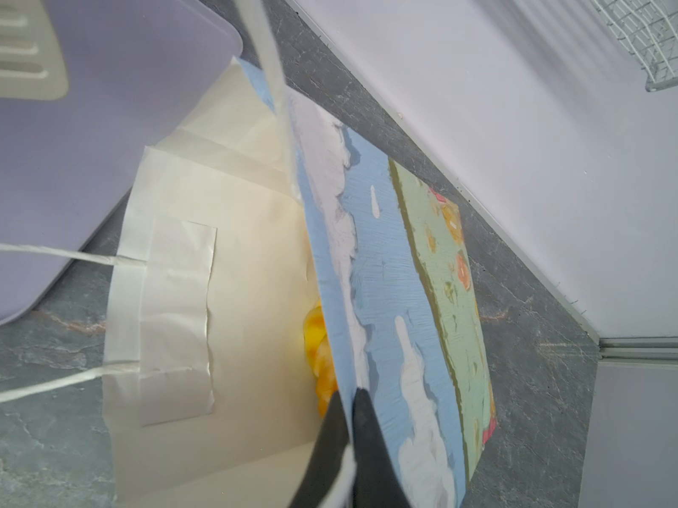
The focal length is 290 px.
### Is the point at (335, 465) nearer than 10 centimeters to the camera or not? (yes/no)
yes

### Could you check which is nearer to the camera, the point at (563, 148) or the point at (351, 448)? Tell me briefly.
The point at (351, 448) is closer to the camera.

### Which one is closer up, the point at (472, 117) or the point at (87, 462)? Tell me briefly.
the point at (87, 462)

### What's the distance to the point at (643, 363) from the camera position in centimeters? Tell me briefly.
49.4 centimeters.

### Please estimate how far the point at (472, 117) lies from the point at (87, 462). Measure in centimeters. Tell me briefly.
Just about 54.9 centimeters.

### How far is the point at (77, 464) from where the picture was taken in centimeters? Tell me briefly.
Close to 22.4 centimeters.

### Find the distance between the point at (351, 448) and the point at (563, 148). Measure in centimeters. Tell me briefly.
My estimate is 46.9 centimeters.

